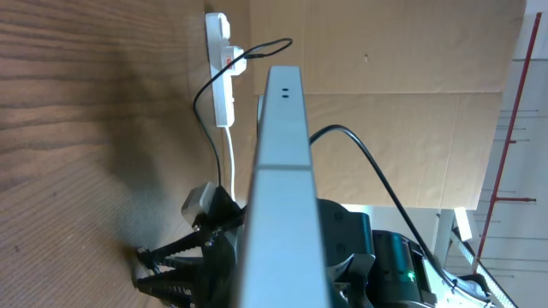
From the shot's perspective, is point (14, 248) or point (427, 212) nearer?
point (14, 248)

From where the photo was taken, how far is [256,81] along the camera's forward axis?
3.112 feet

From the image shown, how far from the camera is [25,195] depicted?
17.3 cm

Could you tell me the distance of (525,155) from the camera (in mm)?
2940

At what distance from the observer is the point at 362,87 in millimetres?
901

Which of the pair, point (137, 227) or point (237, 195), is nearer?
point (137, 227)

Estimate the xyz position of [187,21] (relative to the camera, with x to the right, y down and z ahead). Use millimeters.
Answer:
(-134, -203, 421)

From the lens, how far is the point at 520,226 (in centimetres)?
315.4

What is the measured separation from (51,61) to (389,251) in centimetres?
32.2

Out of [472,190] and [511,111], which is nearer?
[472,190]

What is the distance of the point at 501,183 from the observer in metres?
3.05

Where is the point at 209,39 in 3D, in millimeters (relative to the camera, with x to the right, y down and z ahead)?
(-119, -207, 500)

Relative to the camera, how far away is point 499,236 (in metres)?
3.21

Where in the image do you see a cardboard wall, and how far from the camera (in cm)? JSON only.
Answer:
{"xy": [403, 51], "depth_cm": 84.9}

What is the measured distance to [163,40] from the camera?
13.71 inches

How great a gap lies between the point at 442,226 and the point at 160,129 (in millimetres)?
4093

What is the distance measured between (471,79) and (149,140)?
3.086 ft

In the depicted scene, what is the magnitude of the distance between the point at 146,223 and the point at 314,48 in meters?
0.76
